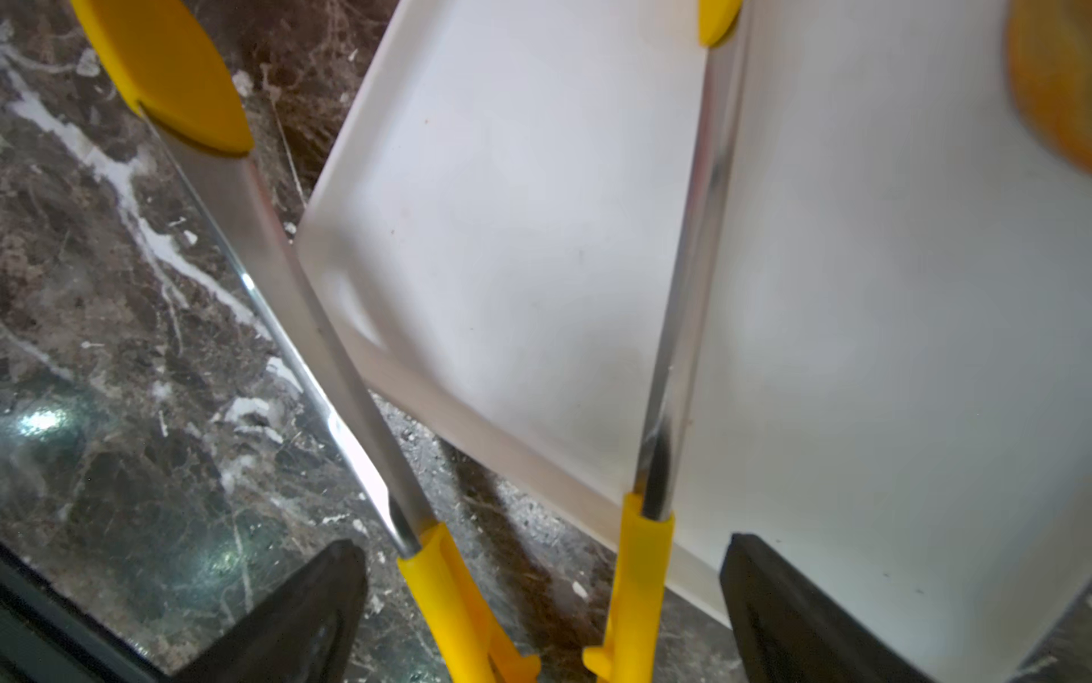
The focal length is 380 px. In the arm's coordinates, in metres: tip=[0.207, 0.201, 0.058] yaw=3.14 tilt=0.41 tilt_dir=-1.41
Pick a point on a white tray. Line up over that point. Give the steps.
White tray: at (889, 437)
Spot straight below the gripper: (555, 477)
Gap right in the image ≈ 0.114 m
Gap up in the image ≈ 0.018 m
Image right, in the arm's axes = (cos(yaw), sin(yaw)) = (cos(3.14), sin(3.14)) = (-1.000, 0.002)
Image up, in the arm's axes = (-sin(yaw), cos(yaw)) = (-0.002, -1.000)
Move = gap right × image right + gap up × image up = 0.114 × (-1.000, 0.002) + 0.018 × (-0.002, -1.000) = (-0.114, -0.018) m
Goal = tip + move = (0.207, 0.201) + (-0.114, -0.018) = (0.093, 0.183) m
Length of the move = √((-0.114)² + (-0.018)²) = 0.115 m
Lined up already (within 0.02 m)? 0.115 ≥ 0.02, so no
